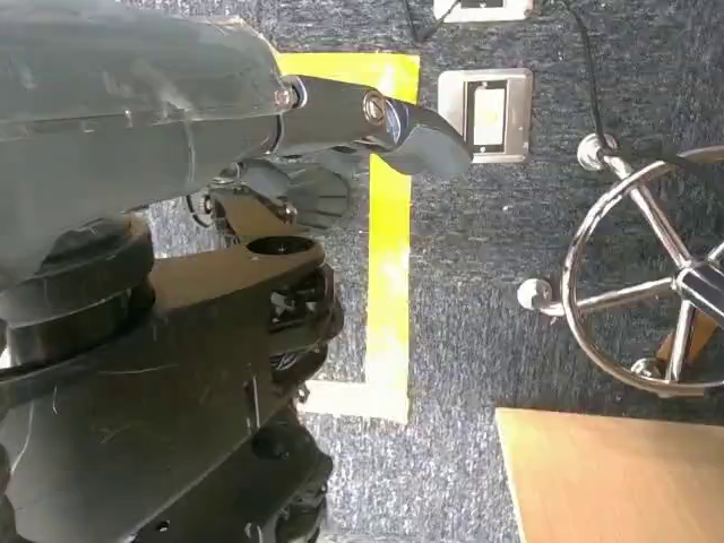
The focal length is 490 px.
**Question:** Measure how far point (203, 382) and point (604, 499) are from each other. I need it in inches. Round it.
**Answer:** 15

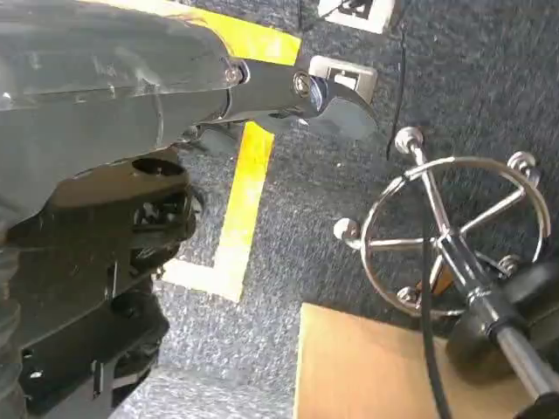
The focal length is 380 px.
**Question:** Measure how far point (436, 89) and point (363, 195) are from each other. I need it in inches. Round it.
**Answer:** 7

